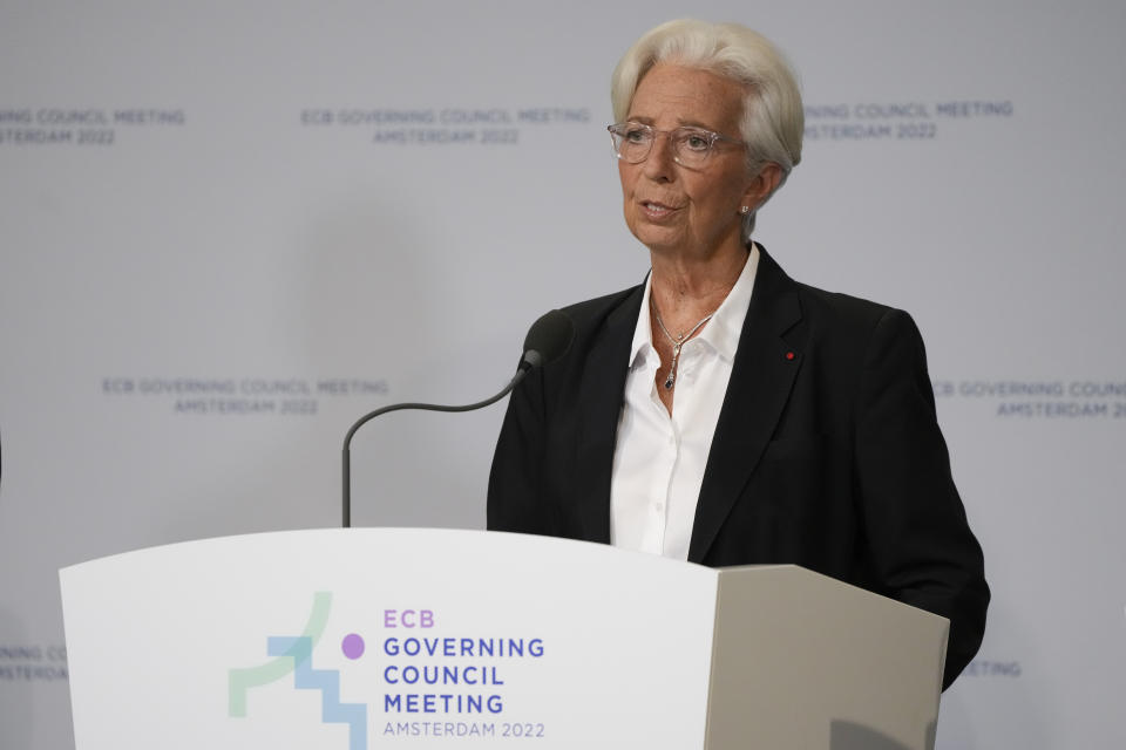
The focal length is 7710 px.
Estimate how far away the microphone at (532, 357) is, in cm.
811.4
